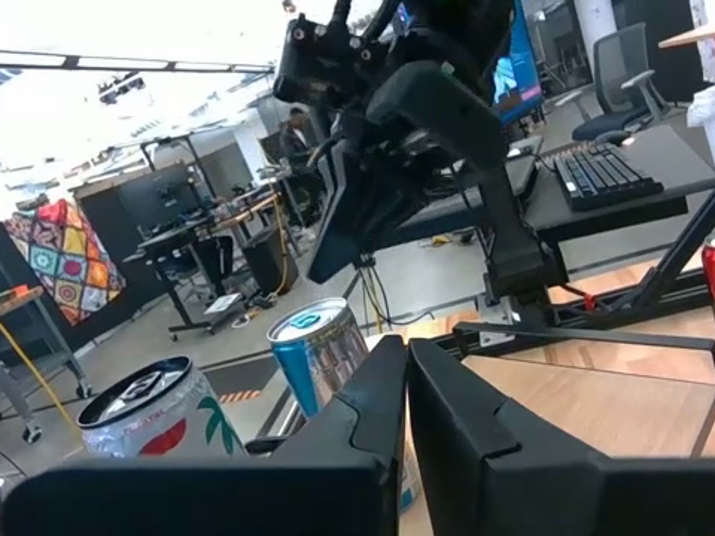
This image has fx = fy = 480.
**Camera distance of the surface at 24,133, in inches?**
184

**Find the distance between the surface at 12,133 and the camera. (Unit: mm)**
4627

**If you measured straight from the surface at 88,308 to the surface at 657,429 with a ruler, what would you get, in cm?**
572

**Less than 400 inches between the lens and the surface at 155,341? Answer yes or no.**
Yes.

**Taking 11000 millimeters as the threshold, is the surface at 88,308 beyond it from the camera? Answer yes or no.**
No.

